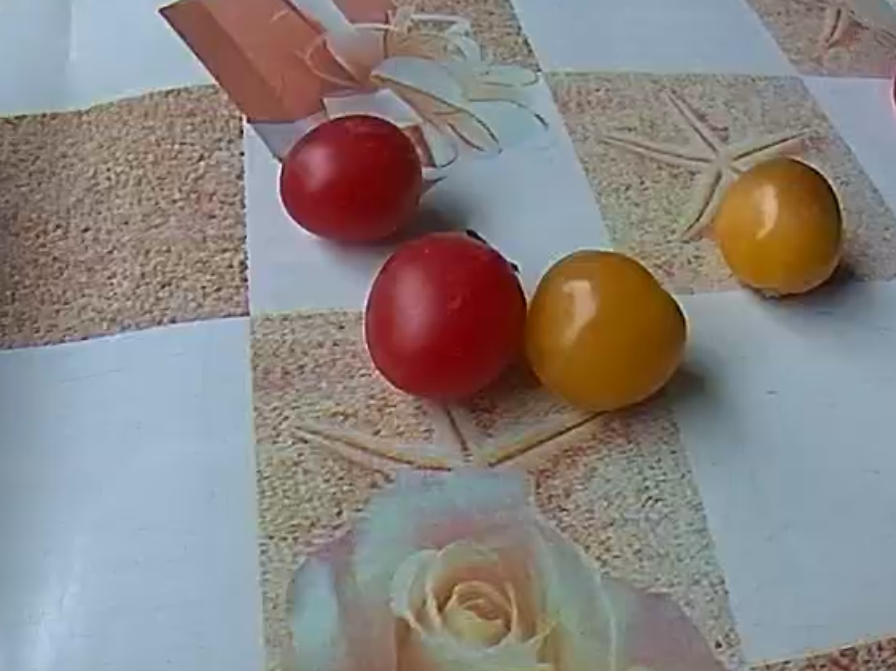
**Question:** Can I get the width of the red tomato at <449, 304>? Give it in cm. A rough figure will do.
**Answer:** 2 cm

**Question:** From the camera, how far is the red tomato at <449, 304>? Give it in cm. A rough figure will do.
**Answer:** 13 cm

